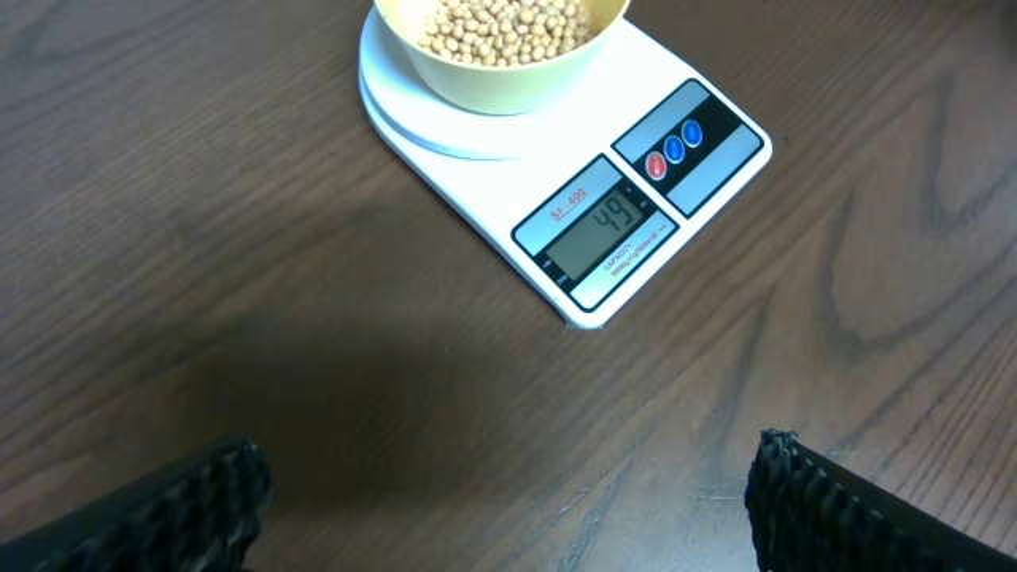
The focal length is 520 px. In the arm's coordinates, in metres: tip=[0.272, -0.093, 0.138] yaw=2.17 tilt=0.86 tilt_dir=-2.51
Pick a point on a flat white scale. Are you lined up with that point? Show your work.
Flat white scale: pixel (509, 166)
Going straight down, the gripper lands at: (518, 490)
Error right in the image ~ -0.006 m
Error up in the image ~ 0.152 m
Image right, in the arm's axes = (cos(yaw), sin(yaw)) = (cos(2.17), sin(2.17)) = (-0.564, 0.826)
Image up, in the arm's axes = (-sin(yaw), cos(yaw)) = (-0.826, -0.564)
Move = error right * image right + error up * image up = -0.006 * (-0.564, 0.826) + 0.152 * (-0.826, -0.564) = (-0.122, -0.091) m
Goal = tip + move = (0.272, -0.093) + (-0.122, -0.091) = (0.150, -0.184) m
Length of the move = sqrt((-0.122)**2 + (-0.091)**2) = 0.152 m
Lined up (within 0.02 m)? 0.152 >= 0.02, so no
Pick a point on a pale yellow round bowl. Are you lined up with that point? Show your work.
Pale yellow round bowl: pixel (494, 77)
Going straight down, the gripper lands at: (518, 490)
Error right in the image ~ -0.009 m
Error up in the image ~ 0.157 m
Image right, in the arm's axes = (cos(yaw), sin(yaw)) = (cos(2.17), sin(2.17)) = (-0.564, 0.826)
Image up, in the arm's axes = (-sin(yaw), cos(yaw)) = (-0.826, -0.564)
Move = error right * image right + error up * image up = -0.009 * (-0.564, 0.826) + 0.157 * (-0.826, -0.564) = (-0.125, -0.096) m
Goal = tip + move = (0.272, -0.093) + (-0.125, -0.096) = (0.147, -0.189) m
Length of the move = sqrt((-0.125)**2 + (-0.096)**2) = 0.158 m
Lined up (within 0.02 m)? 0.158 >= 0.02, so no
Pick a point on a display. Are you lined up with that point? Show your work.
Display: pixel (603, 226)
Going straight down, the gripper lands at: (518, 490)
Error right in the image ~ 0.041 m
Error up in the image ~ 0.121 m
Image right, in the arm's axes = (cos(yaw), sin(yaw)) = (cos(2.17), sin(2.17)) = (-0.564, 0.826)
Image up, in the arm's axes = (-sin(yaw), cos(yaw)) = (-0.826, -0.564)
Move = error right * image right + error up * image up = 0.041 * (-0.564, 0.826) + 0.121 * (-0.826, -0.564) = (-0.123, -0.034) m
Goal = tip + move = (0.272, -0.093) + (-0.123, -0.034) = (0.149, -0.127) m
Length of the move = sqrt((-0.123)**2 + (-0.034)**2) = 0.128 m
Lined up (within 0.02 m)? 0.128 >= 0.02, so no
